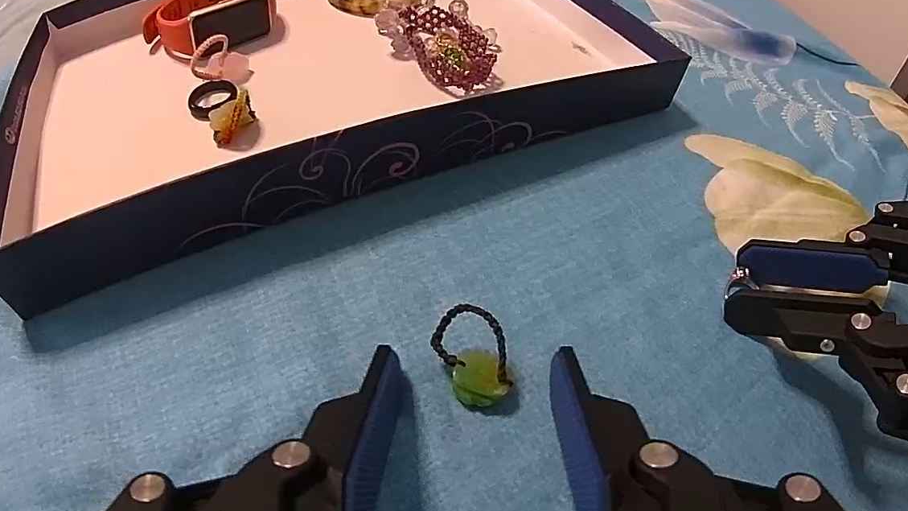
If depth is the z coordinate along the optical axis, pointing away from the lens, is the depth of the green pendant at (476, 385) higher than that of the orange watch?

no

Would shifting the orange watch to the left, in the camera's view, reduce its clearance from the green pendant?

no

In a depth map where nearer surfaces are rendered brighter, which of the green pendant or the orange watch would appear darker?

the orange watch

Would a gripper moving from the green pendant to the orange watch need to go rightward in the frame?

no

